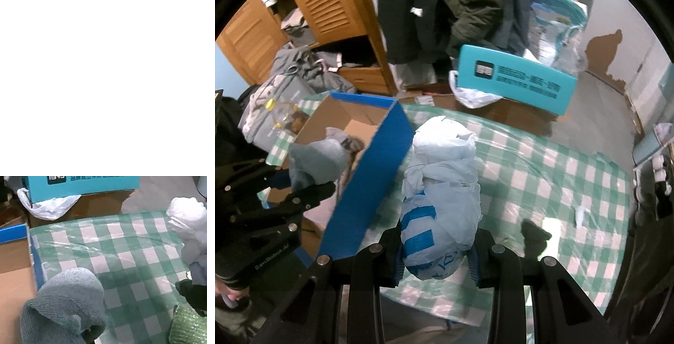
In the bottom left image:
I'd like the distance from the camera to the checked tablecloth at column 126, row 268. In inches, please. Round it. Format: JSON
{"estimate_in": 15}
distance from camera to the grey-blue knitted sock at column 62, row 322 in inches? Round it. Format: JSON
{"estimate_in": 3}
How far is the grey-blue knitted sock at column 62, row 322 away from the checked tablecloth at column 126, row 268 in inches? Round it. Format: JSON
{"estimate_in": 12}
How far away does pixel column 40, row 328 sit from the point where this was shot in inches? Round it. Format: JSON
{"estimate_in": 3}
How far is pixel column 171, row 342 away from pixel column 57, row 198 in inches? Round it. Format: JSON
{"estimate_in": 17}
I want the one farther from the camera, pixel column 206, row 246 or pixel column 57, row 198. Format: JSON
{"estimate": "pixel column 57, row 198"}
